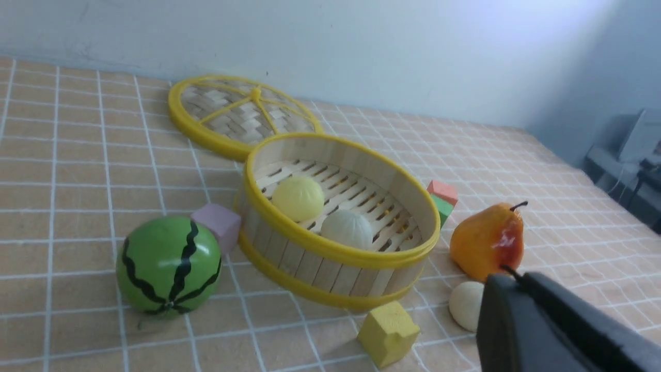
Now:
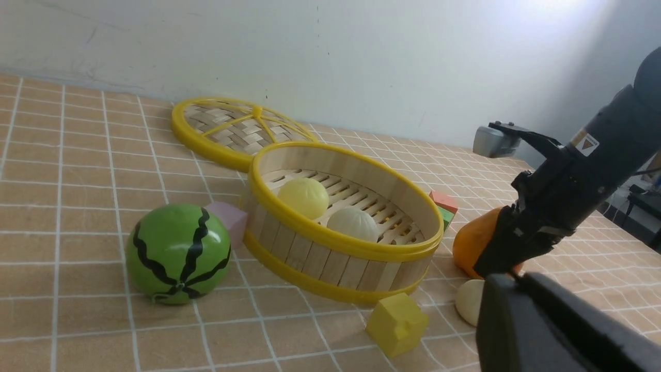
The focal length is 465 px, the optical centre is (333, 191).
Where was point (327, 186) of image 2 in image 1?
[325, 178]
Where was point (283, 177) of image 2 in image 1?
[279, 171]
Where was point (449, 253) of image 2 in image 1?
[447, 248]
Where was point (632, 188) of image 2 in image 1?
[643, 163]
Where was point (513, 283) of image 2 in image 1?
on the gripper
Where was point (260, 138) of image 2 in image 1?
[258, 124]
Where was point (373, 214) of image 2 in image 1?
[371, 208]
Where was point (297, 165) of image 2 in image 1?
[295, 155]
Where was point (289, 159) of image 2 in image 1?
[287, 150]
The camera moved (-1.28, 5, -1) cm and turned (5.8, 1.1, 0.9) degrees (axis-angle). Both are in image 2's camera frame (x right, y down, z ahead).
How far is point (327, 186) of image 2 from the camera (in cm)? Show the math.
In image 1: (325, 178)
Lens distortion: small
With the camera's turn undone = (325, 178) rotated by (-5.8, -1.1, -0.9) degrees = (316, 225)
Shift in y = 225 - 186 = 39 px
Pixels from centre = 225 - 191 = 34 px
Depth = (focal length * move down - pixels from centre * move ahead) / shift = (465 * 5 - 34 * (-1)) / 39 = (2325 - (-34)) / 39 = 2359 / 39 = 60.5 cm
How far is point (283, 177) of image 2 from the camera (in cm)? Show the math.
In image 1: (279, 171)
Lens distortion: small
With the camera's turn undone = (279, 171) rotated by (-5.8, -1.1, -0.9) degrees = (270, 219)
Shift in y = 219 - 177 = 42 px
Pixels from centre = 219 - 191 = 28 px
Depth = (focal length * move down - pixels from centre * move ahead) / shift = (465 * 5 - 28 * (-1)) / 42 = (2325 - (-28)) / 42 = 2353 / 42 = 56.0 cm
